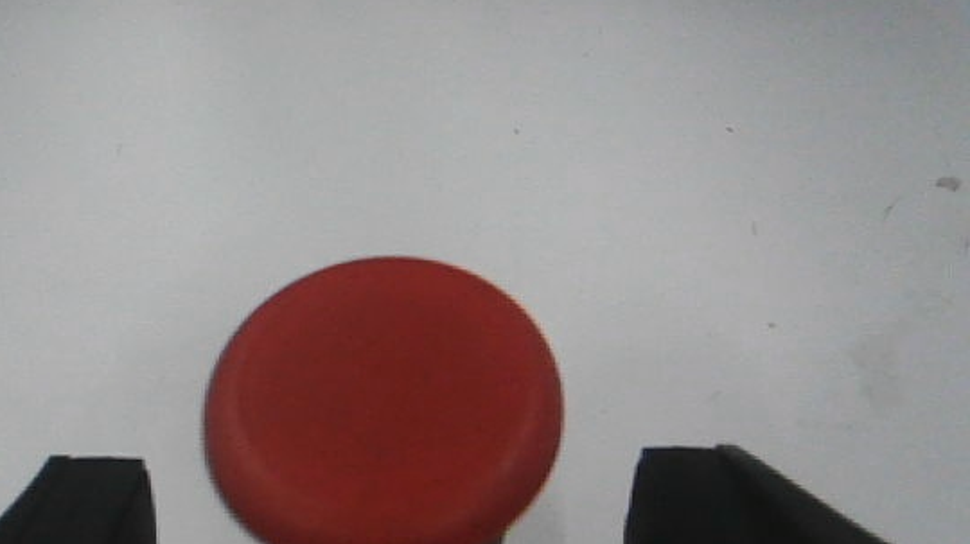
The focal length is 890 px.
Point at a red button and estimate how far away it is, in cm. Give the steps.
Position in the image: (385, 406)
Opposite edges: (205, 418), (561, 418)
Apparent size = 561 - 205 = 356 px
Real size ~ 3.7 cm
Depth = focal length * real size / apparent size = 890 * 3.7 / 356 = 9.2 cm
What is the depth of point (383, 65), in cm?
26.0
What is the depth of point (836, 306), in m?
0.188
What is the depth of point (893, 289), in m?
0.191
